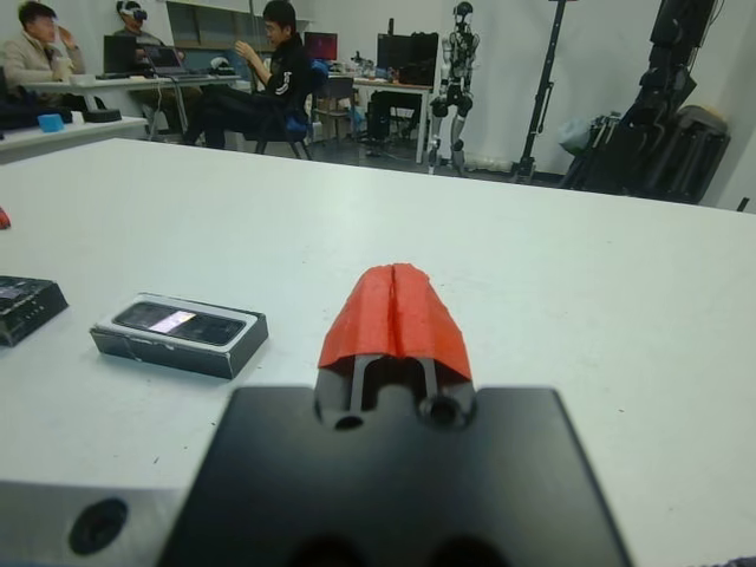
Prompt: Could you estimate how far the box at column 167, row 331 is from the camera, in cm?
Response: Roughly 23.6 cm.

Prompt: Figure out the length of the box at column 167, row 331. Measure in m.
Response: Roughly 0.104 m.

